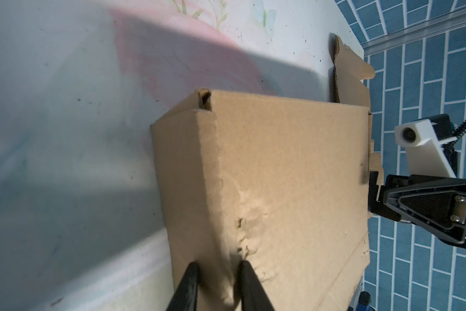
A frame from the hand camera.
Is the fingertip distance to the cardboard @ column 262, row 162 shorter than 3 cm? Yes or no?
no
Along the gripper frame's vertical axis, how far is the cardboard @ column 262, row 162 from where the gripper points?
4.2 cm up
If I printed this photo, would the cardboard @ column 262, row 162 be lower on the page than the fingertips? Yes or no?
no
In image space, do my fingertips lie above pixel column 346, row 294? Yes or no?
yes
